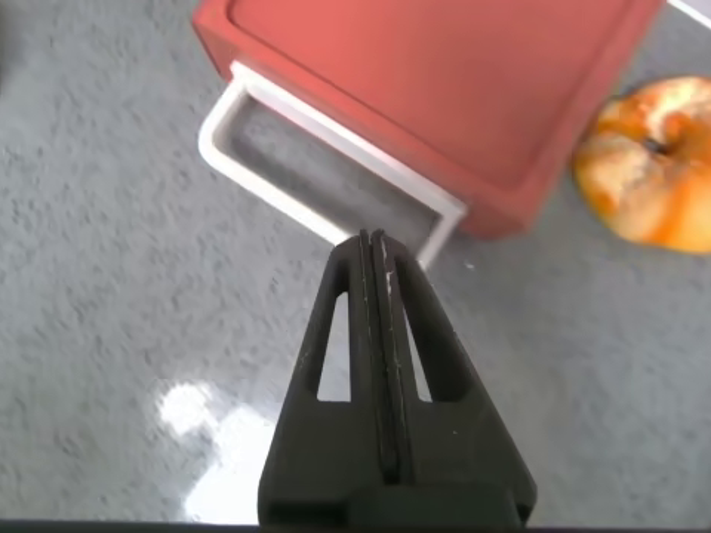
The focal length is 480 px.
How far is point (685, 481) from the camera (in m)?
0.298
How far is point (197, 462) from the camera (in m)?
0.303
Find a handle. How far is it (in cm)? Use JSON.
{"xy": [304, 148], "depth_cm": 31.4}
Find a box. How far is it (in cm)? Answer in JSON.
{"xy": [455, 74], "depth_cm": 23.8}
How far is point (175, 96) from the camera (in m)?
0.317
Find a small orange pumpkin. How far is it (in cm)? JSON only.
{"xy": [676, 141], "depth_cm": 29.2}
